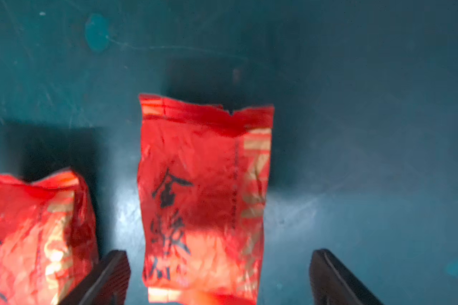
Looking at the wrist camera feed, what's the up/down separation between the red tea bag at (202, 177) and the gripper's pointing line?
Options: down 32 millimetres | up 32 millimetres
up 32 millimetres
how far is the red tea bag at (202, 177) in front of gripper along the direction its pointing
11 millimetres
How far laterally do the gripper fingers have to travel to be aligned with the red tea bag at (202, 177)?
left 5 millimetres
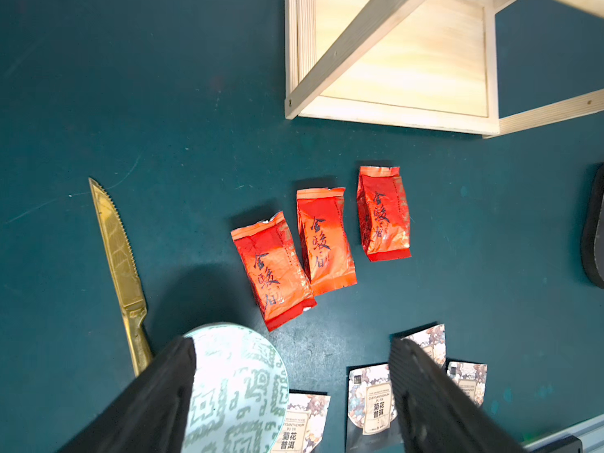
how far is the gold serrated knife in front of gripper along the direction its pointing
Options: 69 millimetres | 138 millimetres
138 millimetres
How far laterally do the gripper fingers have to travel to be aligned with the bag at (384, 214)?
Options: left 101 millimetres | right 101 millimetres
right 101 millimetres
